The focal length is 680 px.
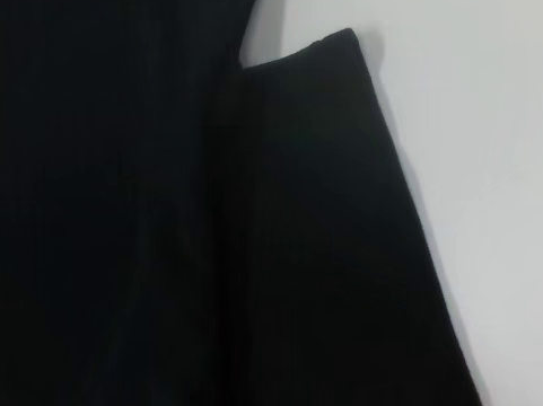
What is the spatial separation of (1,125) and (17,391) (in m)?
0.122

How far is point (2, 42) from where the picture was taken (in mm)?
333

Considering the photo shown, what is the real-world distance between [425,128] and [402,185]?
0.022 m

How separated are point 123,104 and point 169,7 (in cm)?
4.6

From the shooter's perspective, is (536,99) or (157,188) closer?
(536,99)

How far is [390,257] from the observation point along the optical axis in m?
0.231

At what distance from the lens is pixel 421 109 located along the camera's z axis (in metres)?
0.243

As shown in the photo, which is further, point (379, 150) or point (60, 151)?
point (60, 151)

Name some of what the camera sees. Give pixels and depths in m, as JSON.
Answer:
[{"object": "sleeve", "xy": [352, 285], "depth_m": 0.232}]

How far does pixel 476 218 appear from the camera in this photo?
225 millimetres

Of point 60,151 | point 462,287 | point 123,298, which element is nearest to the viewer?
point 462,287

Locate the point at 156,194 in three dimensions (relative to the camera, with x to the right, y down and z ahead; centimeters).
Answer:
(-4.5, -0.3, 26.9)

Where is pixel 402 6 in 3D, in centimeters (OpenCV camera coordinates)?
(4.9, -7.3, 25.7)

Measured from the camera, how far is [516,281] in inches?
8.47

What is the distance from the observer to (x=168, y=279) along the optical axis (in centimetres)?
25.5

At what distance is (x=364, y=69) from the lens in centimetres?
25.3

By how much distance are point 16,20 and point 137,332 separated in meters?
0.172

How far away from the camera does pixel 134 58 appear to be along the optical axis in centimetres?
29.7
